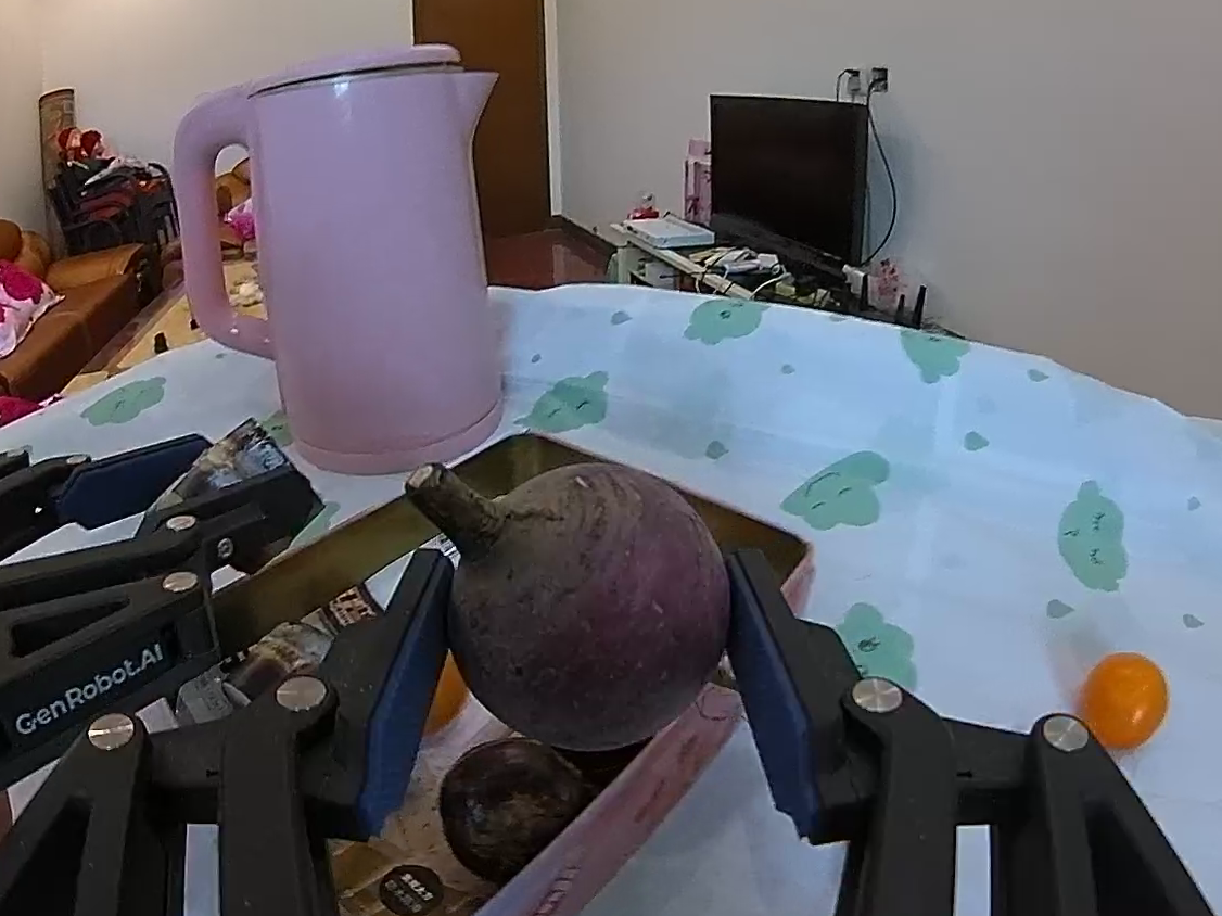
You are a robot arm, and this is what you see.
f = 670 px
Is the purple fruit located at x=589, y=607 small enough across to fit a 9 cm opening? Yes
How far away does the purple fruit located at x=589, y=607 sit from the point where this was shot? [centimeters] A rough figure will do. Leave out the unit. 9
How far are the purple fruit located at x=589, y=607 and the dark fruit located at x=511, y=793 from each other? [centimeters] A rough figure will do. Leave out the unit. 10
